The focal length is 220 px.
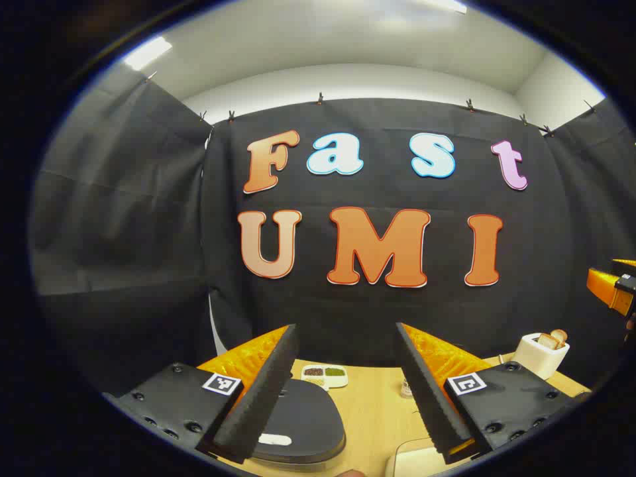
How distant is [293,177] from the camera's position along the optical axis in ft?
3.035

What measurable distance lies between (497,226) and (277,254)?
92.8 cm

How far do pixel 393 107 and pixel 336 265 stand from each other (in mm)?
883

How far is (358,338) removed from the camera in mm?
748

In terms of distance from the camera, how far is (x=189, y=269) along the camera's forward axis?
93.6cm

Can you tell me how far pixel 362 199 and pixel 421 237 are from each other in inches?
11.03

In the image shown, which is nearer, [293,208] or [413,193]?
[413,193]

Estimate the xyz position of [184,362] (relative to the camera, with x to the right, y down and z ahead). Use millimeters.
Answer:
(-739, 731, 774)

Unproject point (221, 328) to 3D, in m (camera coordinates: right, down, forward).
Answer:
(-0.584, 0.594, 1.057)

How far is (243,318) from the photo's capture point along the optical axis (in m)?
1.055

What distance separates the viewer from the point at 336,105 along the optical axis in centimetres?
89.8

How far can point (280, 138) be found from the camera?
97.6 cm

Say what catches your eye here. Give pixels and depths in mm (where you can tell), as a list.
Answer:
- rice cooker [306,421]
- white toaster [540,356]
- small white tray [324,375]: 595 mm

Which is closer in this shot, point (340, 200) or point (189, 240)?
point (340, 200)

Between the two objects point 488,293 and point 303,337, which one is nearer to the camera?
point 488,293

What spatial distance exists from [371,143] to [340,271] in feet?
2.059

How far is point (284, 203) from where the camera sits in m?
0.925

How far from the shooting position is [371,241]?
764 millimetres
